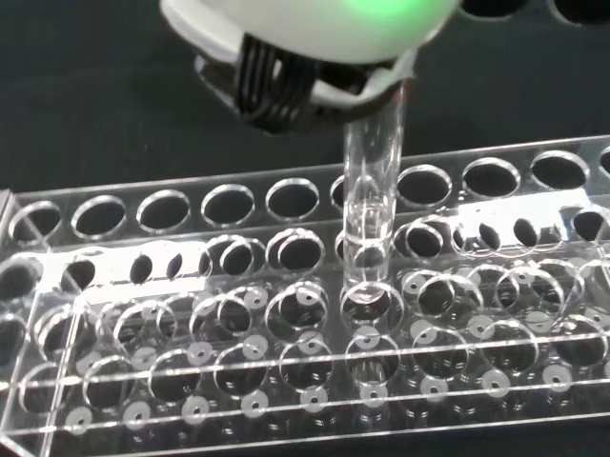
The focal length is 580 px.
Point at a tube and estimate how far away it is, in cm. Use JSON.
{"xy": [374, 138], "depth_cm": 15.1}
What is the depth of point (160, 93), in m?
0.37
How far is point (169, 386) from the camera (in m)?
0.22
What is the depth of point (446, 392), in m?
0.22
